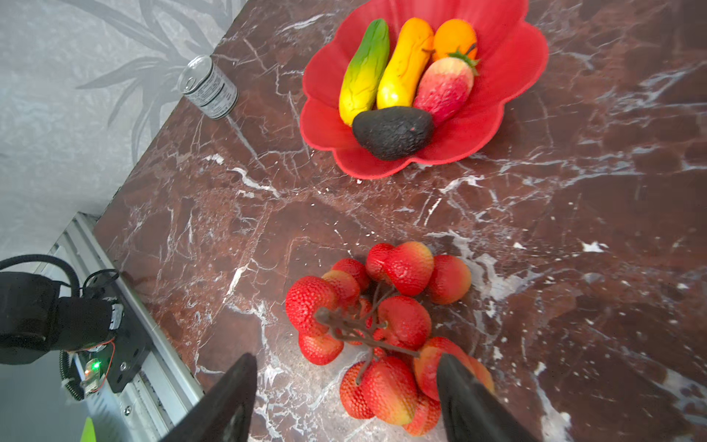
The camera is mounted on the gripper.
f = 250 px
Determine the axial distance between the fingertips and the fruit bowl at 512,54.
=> Approx. 0.219 m.
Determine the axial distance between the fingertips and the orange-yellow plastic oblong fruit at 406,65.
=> Approx. 0.262 m.
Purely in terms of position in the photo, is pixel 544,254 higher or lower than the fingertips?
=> Pixel 544,254 is higher in the photo.
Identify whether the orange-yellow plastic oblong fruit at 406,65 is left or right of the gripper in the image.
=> Pretty sure it's right.
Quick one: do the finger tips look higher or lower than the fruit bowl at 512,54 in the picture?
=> In the picture, the finger tips appear lower than the fruit bowl at 512,54.
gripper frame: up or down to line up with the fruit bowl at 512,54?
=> The gripper should go up.
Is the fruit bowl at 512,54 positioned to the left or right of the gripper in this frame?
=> Right.
